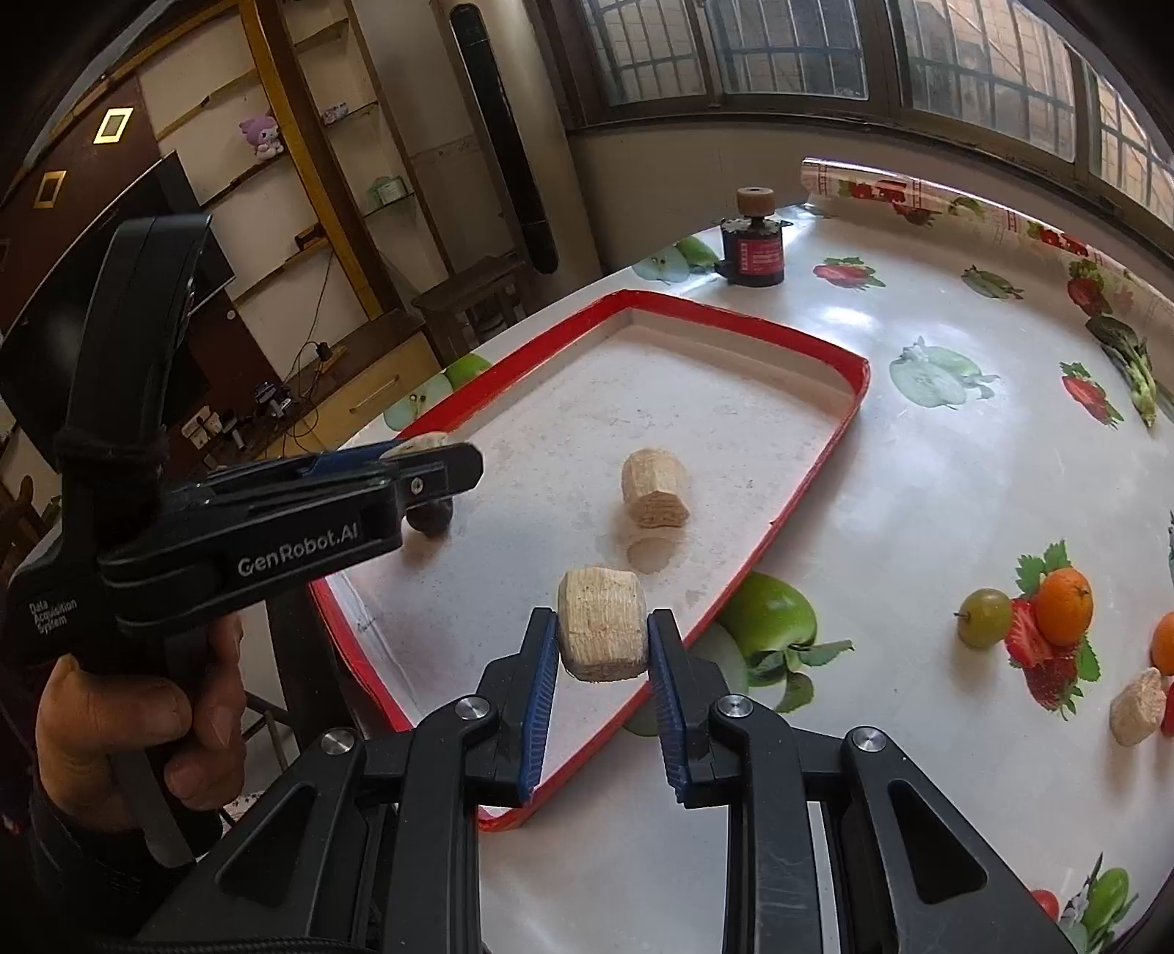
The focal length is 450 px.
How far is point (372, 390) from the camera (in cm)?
156.9
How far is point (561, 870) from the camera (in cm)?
12.9
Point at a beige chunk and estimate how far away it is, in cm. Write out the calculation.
Pixel: (601, 604)
Edges: (602, 567), (602, 681)
Apparent size = 681 − 567 = 114 px
Physical size ≈ 3.2 cm
Distance = focal length × physical size / apparent size = 450 × 3.2 / 114 = 12.6 cm
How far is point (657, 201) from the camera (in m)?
1.573
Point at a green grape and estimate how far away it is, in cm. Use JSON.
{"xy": [976, 621], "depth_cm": 13.3}
